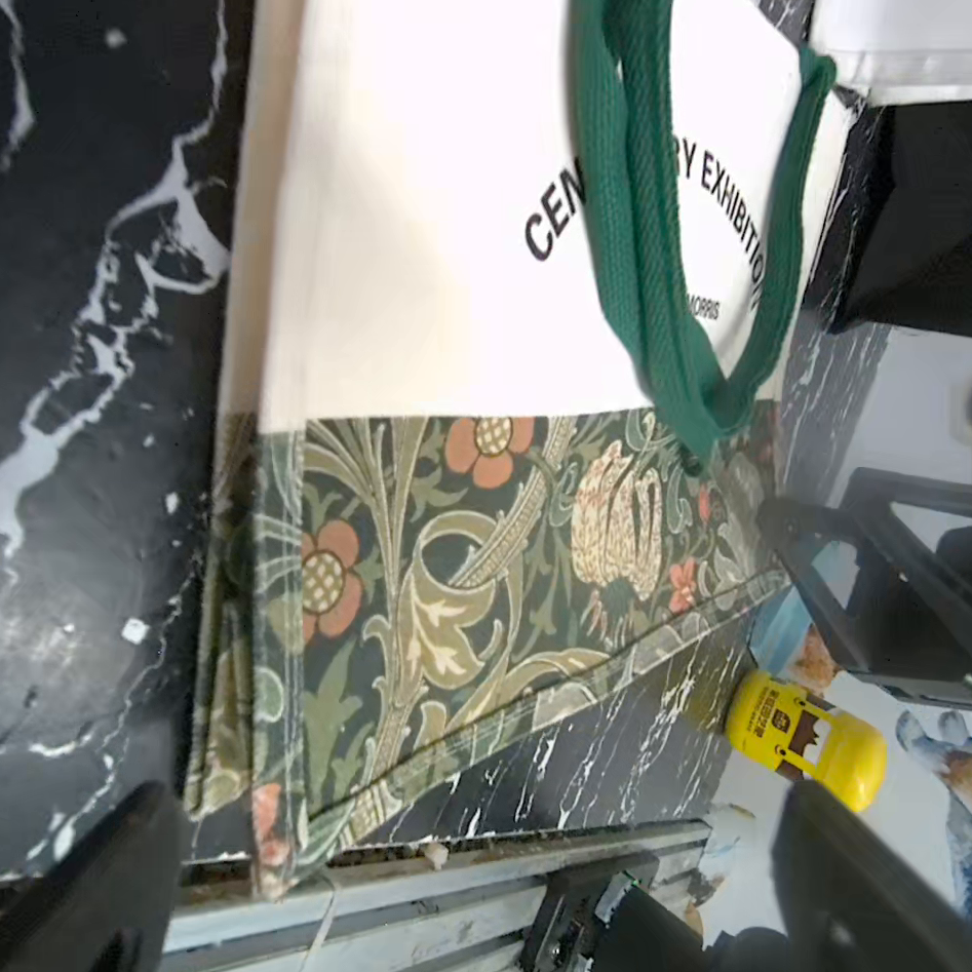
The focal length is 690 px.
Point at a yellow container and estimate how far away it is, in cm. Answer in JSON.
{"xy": [807, 739], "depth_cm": 58.2}
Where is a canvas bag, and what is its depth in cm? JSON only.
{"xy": [478, 542], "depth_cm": 21.5}
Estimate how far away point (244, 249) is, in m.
0.144
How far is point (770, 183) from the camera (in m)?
0.330
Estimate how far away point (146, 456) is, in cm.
14.2
